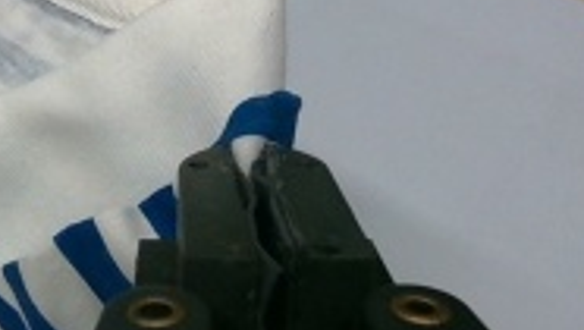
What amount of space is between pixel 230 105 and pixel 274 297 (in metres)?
0.038

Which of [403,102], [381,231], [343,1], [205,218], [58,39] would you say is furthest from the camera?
[343,1]

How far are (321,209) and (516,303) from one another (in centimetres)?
15.7

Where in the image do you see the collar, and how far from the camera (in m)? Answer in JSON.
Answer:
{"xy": [42, 83], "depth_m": 0.118}

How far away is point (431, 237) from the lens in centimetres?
23.7

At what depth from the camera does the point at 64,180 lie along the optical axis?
0.402 feet

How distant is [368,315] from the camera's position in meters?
0.072

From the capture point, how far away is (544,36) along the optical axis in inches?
12.14

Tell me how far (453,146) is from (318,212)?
0.185m

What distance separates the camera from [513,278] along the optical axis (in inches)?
9.08

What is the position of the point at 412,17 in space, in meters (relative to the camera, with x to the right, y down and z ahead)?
(0.051, -0.065, 0.309)

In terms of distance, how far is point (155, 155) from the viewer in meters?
0.117

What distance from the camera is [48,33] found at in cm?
14.5

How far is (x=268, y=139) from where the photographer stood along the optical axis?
110mm

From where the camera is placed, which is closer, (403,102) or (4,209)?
(4,209)

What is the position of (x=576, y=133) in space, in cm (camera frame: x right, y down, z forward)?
(10.4, -1.2, 27.4)

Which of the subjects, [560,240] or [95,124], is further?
[560,240]

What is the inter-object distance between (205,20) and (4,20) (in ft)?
0.232
